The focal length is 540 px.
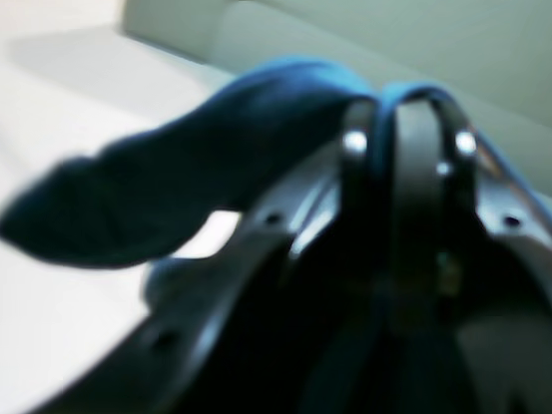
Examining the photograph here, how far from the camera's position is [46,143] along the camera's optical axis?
1.766 feet

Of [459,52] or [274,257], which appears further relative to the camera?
[459,52]

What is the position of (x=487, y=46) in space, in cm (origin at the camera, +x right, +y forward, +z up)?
(24.9, 59.7, 19.0)

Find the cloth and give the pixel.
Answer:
(182, 175)

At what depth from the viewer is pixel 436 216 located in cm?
9.5

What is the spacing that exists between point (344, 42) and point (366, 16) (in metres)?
0.04

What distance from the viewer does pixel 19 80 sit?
1.929 ft

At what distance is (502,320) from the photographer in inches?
2.99

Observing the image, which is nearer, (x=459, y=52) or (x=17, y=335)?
(x=17, y=335)

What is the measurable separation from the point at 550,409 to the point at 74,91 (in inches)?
23.65

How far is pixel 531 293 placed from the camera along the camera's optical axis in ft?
0.22

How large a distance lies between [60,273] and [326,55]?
37.2cm

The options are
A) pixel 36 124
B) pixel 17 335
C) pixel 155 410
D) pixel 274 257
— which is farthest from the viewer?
pixel 36 124

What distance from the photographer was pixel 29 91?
0.58 metres

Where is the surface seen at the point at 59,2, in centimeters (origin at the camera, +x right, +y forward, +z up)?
(-25.3, 70.3, 24.7)

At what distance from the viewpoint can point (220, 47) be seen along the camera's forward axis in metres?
0.67

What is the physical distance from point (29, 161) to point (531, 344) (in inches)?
20.28

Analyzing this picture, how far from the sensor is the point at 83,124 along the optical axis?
569mm
